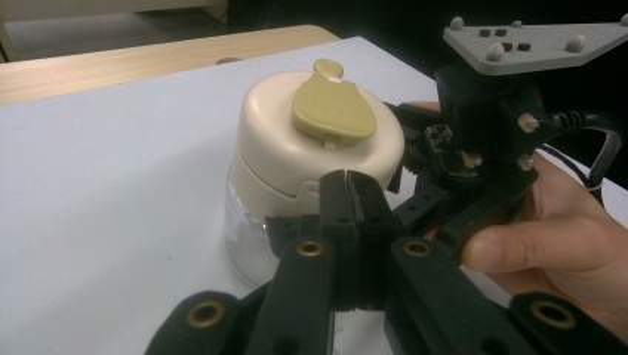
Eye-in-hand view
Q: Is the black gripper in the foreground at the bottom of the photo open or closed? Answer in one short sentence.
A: The foreground gripper looks closed.
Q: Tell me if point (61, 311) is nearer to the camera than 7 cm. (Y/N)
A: N
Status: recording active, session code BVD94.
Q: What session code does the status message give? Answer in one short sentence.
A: The session code is BVD94.
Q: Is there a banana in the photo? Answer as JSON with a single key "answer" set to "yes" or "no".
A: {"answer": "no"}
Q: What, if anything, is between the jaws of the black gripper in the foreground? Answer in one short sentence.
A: Nothing can be seen between the foreground gripper's jaws.
